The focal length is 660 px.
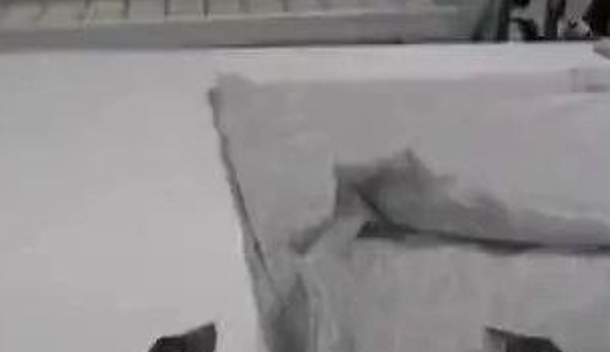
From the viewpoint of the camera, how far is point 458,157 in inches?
15.56

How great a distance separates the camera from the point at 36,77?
51.9 cm

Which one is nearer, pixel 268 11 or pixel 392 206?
pixel 392 206

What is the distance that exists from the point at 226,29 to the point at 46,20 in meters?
0.243

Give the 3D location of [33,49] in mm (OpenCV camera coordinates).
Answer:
(-362, -168, 884)

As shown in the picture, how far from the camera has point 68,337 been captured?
25.4 cm

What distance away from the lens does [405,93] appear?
497mm

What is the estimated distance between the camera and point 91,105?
1.525 ft

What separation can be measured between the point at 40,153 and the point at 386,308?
0.788ft

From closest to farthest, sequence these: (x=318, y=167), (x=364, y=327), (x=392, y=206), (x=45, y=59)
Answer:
(x=364, y=327) < (x=392, y=206) < (x=318, y=167) < (x=45, y=59)

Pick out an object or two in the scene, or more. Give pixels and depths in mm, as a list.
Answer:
- shirt [570, 214]: 320 mm

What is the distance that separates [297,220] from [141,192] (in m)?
0.090

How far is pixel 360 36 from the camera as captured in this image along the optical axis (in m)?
0.954

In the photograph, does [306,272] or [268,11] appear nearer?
[306,272]

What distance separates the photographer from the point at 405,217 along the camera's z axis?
0.319 metres

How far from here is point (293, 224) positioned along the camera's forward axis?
0.325m

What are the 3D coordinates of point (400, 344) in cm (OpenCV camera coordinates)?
(3.6, 6.4, 25.0)
